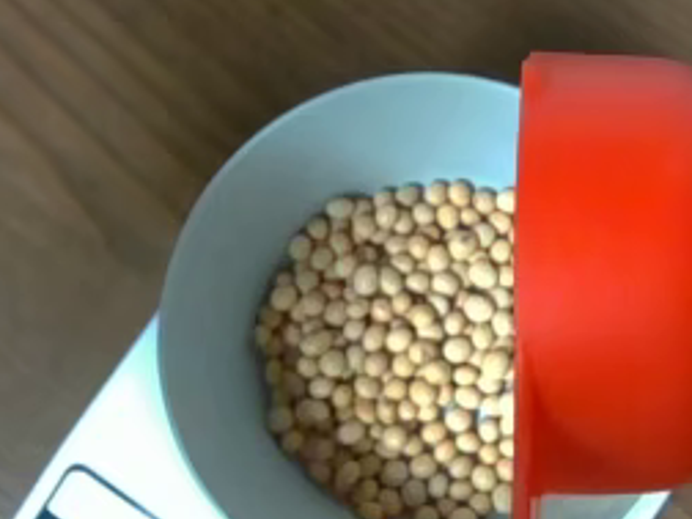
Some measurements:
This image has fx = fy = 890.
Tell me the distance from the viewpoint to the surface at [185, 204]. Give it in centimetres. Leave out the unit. 30.3
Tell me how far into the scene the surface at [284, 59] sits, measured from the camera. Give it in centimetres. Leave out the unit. 30.7
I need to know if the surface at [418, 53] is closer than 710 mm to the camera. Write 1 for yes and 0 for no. 1
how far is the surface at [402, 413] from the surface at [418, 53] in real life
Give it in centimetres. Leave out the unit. 12.8
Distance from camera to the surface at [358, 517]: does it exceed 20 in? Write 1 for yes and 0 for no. 0
